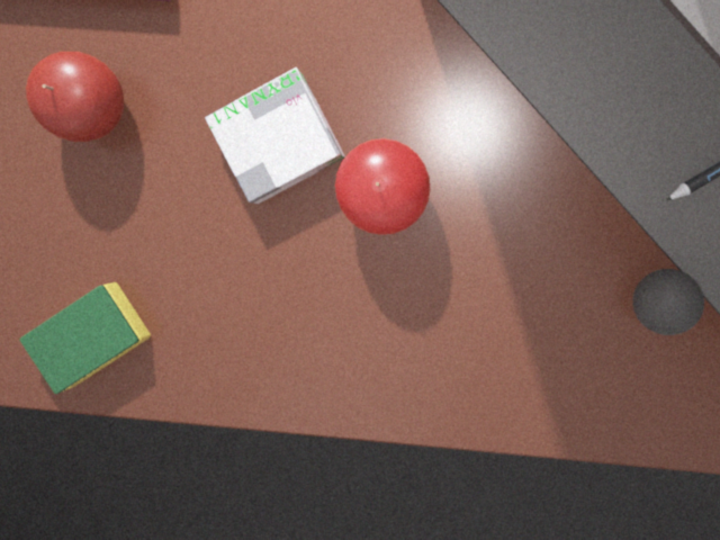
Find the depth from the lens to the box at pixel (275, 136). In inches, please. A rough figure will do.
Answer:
approximately 21 in
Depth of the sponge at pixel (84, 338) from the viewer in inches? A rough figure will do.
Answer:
approximately 22 in
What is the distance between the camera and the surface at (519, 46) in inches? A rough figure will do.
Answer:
approximately 20 in
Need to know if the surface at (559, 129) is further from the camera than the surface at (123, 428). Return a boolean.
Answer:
false
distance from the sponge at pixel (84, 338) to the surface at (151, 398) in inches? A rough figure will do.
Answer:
approximately 3 in
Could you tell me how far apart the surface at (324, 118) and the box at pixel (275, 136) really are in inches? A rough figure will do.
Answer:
approximately 2 in
